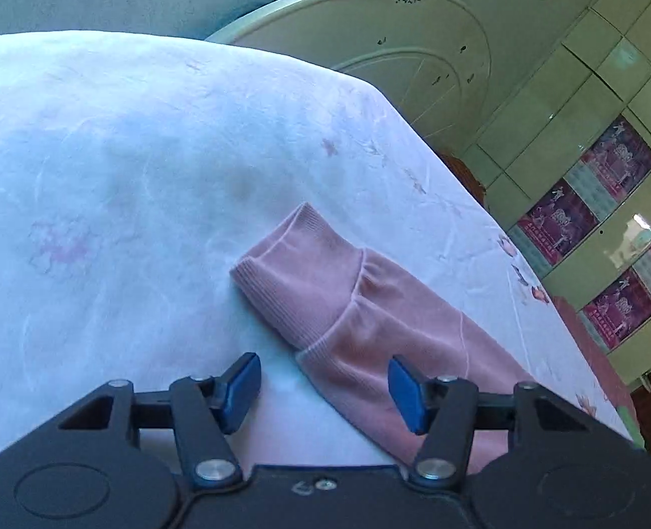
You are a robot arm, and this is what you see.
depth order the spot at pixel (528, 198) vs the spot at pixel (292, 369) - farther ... spot at pixel (528, 198)
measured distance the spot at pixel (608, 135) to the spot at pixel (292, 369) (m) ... 2.50
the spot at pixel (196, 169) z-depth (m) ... 0.18
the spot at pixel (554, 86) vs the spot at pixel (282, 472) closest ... spot at pixel (282, 472)
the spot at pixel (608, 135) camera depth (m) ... 1.72
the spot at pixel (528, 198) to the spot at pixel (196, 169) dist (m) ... 2.40
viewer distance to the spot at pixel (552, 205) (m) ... 2.05
